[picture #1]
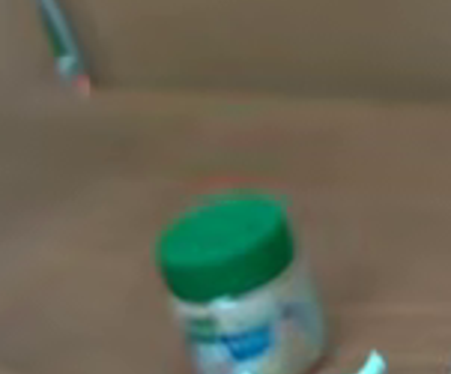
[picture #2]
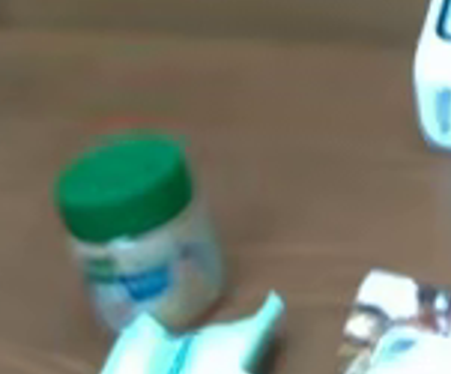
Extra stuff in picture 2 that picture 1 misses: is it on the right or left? Right.
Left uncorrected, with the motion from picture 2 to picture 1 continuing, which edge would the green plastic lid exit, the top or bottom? Bottom.
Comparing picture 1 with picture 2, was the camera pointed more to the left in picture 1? Yes.
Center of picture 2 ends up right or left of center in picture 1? Right.
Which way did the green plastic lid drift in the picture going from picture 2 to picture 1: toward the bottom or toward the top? Toward the bottom.
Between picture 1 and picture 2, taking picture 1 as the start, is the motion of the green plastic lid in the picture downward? No.
